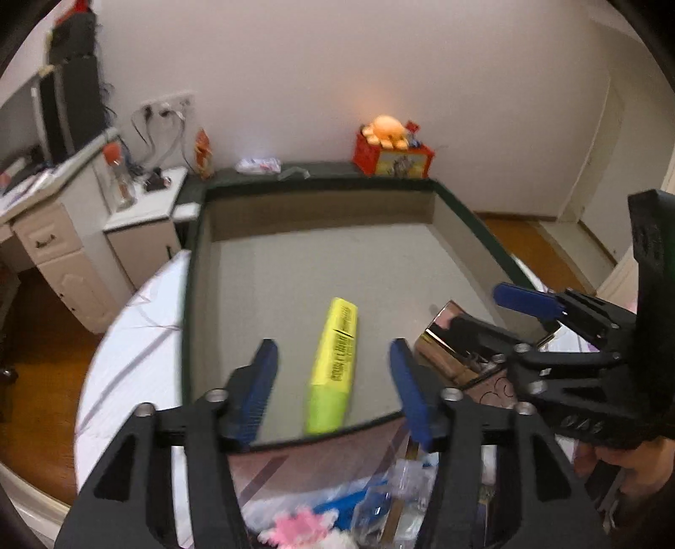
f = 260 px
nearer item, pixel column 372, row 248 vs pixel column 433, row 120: pixel column 372, row 248
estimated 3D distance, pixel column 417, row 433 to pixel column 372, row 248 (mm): 217
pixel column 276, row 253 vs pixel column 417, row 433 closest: pixel column 417, row 433
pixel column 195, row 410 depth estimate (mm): 64
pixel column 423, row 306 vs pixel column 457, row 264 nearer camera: pixel column 423, row 306
